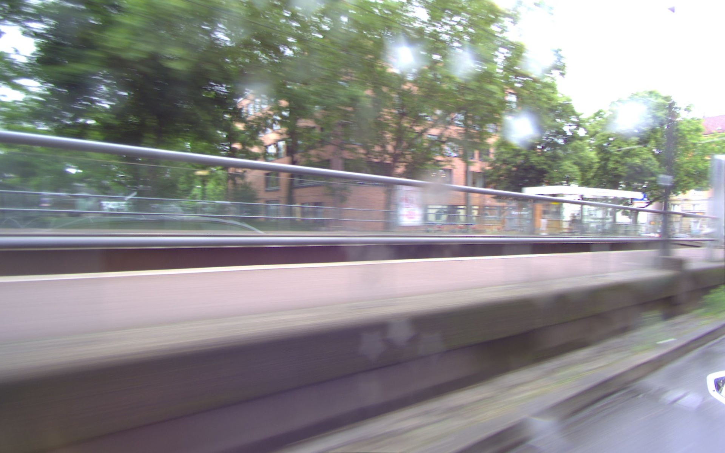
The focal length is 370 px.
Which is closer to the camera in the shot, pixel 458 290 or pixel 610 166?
pixel 458 290

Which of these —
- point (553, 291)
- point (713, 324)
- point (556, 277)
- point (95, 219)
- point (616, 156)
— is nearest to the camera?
point (95, 219)

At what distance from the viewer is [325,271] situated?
14.8 feet

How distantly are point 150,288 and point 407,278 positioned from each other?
2.58 m

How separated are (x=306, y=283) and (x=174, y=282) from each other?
1.29m

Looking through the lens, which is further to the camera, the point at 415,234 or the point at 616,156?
the point at 616,156

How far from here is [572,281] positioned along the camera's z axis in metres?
4.49

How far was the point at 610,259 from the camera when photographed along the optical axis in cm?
728

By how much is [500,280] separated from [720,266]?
245 inches

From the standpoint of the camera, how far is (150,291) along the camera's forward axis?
10.6 ft

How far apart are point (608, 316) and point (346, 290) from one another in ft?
11.4

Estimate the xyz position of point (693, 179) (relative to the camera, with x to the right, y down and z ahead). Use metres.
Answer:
(35.38, -5.18, 40.06)

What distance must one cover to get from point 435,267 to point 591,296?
1913mm

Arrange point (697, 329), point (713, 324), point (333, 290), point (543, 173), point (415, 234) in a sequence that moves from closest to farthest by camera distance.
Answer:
point (333, 290)
point (697, 329)
point (713, 324)
point (415, 234)
point (543, 173)

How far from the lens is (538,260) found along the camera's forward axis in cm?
674

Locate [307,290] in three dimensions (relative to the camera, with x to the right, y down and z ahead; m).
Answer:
(-0.54, 0.55, 3.53)

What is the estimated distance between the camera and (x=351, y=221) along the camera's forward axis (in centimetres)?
3347

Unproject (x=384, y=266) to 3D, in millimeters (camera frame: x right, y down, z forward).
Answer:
(254, 488, 5032)

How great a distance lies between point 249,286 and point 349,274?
4.16 ft

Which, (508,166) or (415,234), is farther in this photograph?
(508,166)

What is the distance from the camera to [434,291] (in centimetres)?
363

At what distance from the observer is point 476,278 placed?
4.40m

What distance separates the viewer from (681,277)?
19.9 feet
